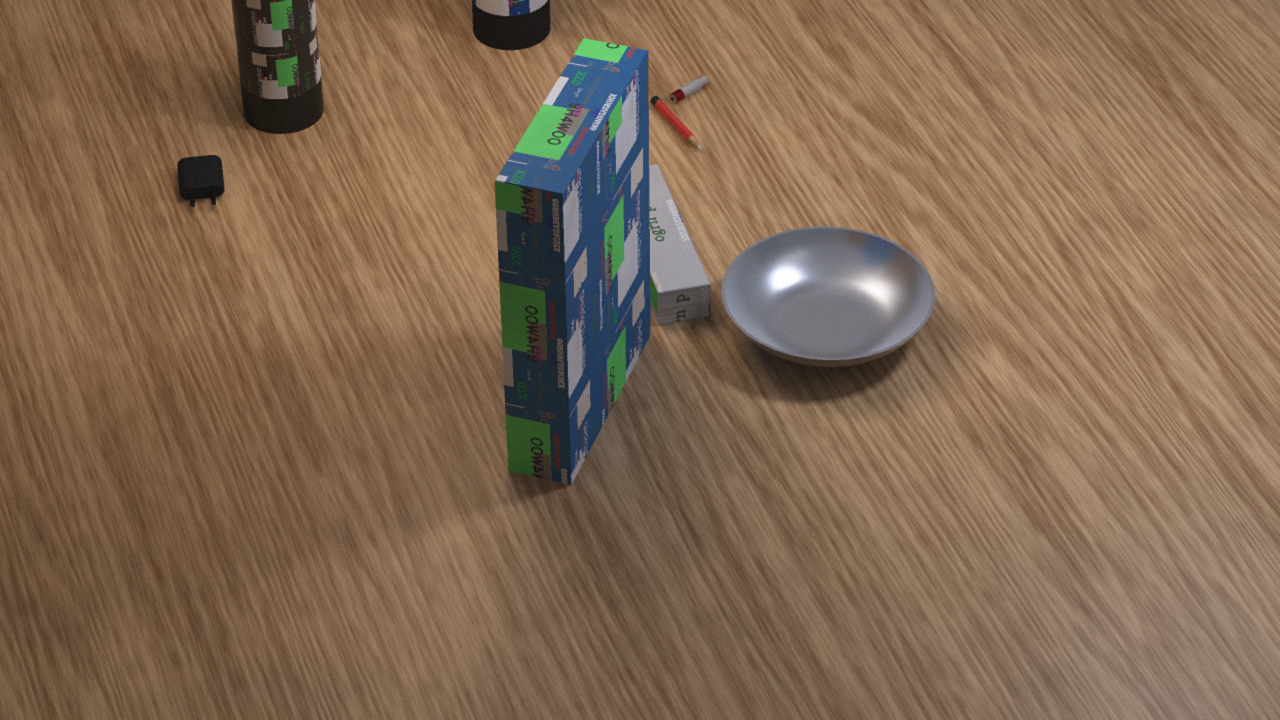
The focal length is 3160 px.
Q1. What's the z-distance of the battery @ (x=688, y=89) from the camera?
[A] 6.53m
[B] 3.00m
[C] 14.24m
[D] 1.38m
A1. B

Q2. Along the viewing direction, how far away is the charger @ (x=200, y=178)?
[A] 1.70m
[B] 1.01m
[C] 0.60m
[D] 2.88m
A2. D

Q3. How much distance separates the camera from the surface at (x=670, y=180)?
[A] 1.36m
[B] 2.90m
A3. B

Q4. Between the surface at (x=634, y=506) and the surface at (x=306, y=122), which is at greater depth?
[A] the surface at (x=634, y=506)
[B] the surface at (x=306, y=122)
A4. B

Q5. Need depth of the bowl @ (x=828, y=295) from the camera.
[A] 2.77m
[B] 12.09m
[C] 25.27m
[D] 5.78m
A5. A

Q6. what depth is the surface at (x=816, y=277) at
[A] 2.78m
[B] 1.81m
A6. A

